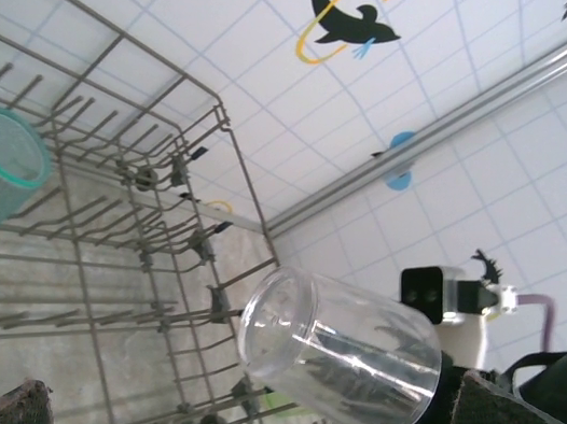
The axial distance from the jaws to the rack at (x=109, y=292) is 31.9 centimeters.
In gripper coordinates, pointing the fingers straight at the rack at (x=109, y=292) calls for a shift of 15.3 centimeters to the left and 17.2 centimeters down.
